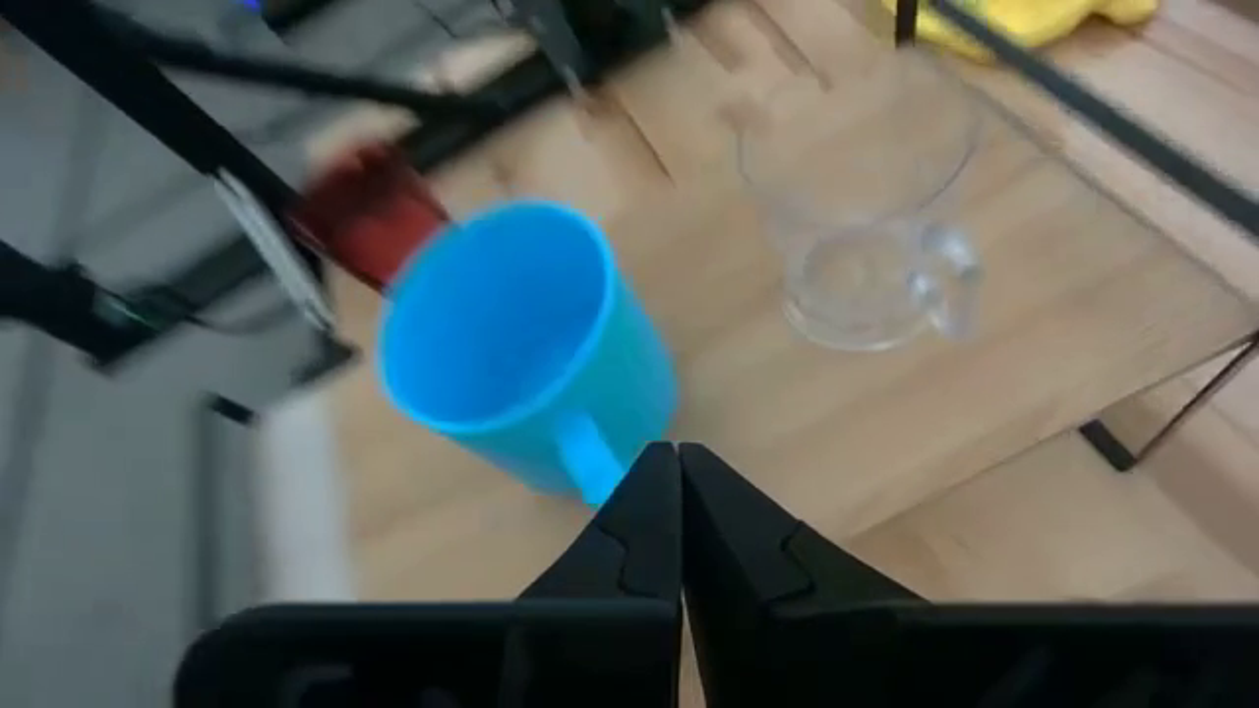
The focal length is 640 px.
Sliding the bright blue handled mug straight sideways in the image until it meets the handle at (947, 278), which direction would it travel: left or right?
=> right
Does the right half of the photo contain more or less of the handle than the left half?
=> more
Which of the handle or the bright blue handled mug would leave less free room in a box after being packed?
=> the bright blue handled mug
